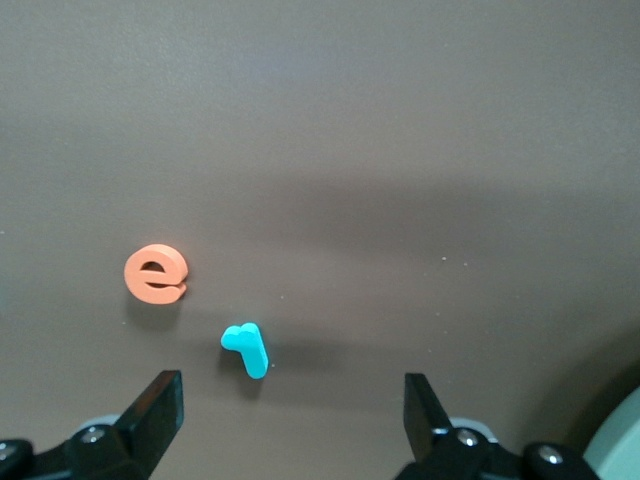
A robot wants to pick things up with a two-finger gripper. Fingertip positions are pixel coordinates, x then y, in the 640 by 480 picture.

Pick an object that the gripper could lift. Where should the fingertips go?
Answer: [[121, 231], [197, 312]]

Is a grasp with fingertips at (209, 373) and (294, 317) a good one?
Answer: Yes

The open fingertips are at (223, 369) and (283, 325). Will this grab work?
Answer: Yes

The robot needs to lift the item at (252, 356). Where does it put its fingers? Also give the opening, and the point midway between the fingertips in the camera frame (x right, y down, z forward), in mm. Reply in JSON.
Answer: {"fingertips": [[221, 366], [281, 323]], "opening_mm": 38, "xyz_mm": [-34, 49, 183]}

